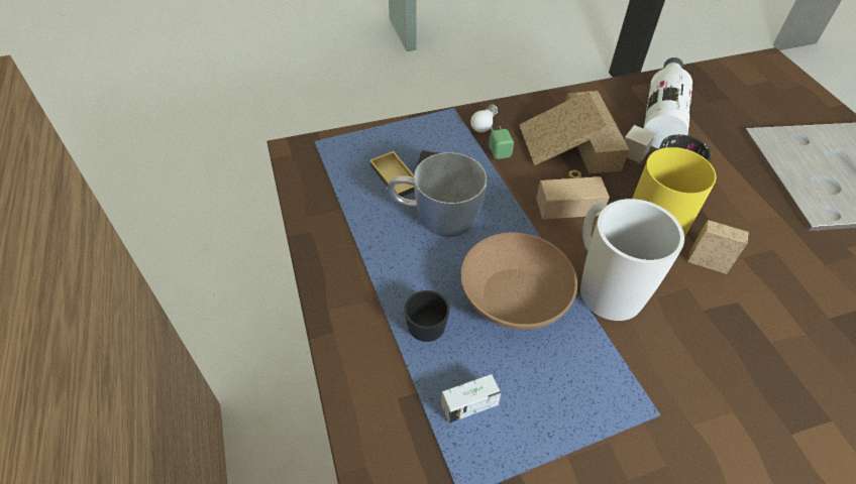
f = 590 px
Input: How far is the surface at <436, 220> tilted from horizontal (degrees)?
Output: 83
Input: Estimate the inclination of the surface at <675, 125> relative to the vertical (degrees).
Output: 0
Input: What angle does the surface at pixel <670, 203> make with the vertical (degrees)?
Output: 0
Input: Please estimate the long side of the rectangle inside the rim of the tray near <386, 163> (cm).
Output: 7.4
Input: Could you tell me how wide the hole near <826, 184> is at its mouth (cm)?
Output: 4.0
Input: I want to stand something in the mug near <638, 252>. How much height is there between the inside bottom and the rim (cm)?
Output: 11.6
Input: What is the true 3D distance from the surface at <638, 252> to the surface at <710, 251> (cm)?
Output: 10.0
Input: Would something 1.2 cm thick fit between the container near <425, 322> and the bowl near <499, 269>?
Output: Yes
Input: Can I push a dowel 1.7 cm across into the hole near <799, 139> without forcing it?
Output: Yes
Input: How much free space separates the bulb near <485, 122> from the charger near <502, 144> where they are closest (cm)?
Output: 0.9
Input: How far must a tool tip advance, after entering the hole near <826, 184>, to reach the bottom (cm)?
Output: 0.6
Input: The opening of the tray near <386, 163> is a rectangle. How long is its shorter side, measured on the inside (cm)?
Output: 3.5
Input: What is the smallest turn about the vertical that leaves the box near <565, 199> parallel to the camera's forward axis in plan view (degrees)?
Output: 83
